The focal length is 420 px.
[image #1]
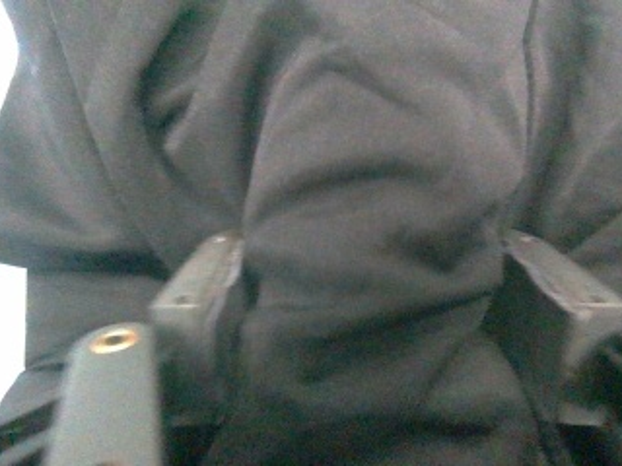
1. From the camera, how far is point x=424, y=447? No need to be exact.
Relative to the camera, point x=424, y=447 sits at a depth of 85 mm.
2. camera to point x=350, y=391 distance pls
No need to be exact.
The distance from the camera to point x=350, y=391 is 84 mm.
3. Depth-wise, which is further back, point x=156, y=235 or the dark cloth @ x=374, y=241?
From the camera's viewpoint, the farther of point x=156, y=235 and the dark cloth @ x=374, y=241 is point x=156, y=235.
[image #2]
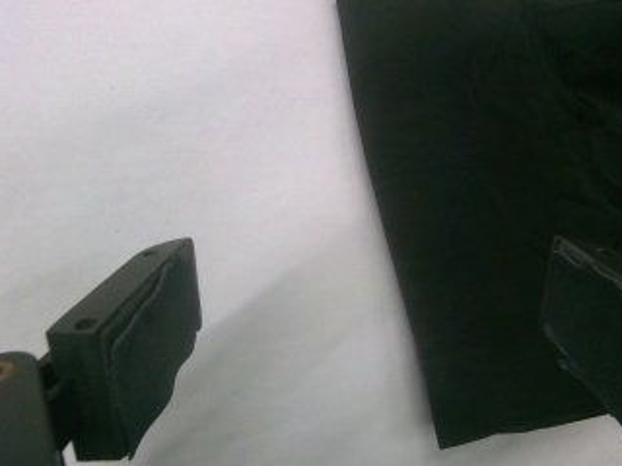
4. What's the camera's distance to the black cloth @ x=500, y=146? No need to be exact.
The camera sees the black cloth @ x=500, y=146 at a depth of 175 mm.
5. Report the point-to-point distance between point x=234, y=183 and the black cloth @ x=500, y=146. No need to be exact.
The segment joining point x=234, y=183 and the black cloth @ x=500, y=146 has a length of 112 mm.
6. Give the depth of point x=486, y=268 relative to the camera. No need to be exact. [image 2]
Point x=486, y=268 has a depth from the camera of 148 mm.
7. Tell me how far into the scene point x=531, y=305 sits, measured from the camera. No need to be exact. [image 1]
From where the picture was taken, point x=531, y=305 is about 82 mm away.
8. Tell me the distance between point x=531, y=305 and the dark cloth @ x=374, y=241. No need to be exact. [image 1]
distance from point x=531, y=305 to the dark cloth @ x=374, y=241 is roughly 34 mm
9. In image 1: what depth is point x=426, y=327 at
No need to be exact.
Point x=426, y=327 appears at a camera distance of 87 mm.
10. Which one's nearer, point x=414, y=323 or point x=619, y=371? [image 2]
Looking at point x=414, y=323 and point x=619, y=371, the camera sits closer to point x=619, y=371.
